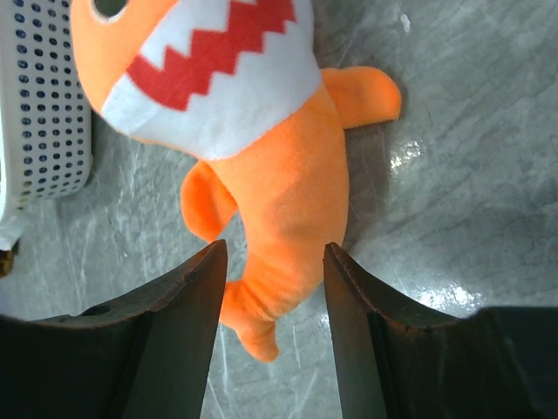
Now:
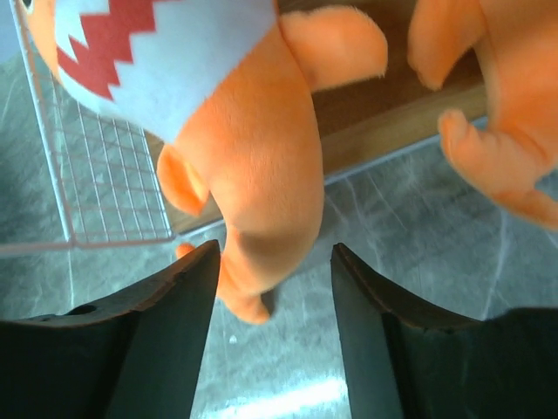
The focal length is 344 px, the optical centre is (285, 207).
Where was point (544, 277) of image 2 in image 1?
out of view
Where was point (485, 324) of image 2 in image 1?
on the gripper
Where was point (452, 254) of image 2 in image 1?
out of view
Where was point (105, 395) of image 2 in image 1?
on the gripper
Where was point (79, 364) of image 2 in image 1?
on the gripper
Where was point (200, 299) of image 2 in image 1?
on the gripper
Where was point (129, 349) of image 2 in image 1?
on the gripper
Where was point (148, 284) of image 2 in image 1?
on the gripper
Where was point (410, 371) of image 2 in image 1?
on the gripper
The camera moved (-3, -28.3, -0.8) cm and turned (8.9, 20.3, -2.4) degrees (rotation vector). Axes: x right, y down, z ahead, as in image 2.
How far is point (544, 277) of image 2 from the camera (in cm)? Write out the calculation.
Same point in image 1: out of view, so can't triangulate
Depth ≈ 16.9 cm
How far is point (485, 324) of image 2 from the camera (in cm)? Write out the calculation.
Same point in image 1: it moves with the camera, so can't triangulate
Depth ≈ 3.9 cm
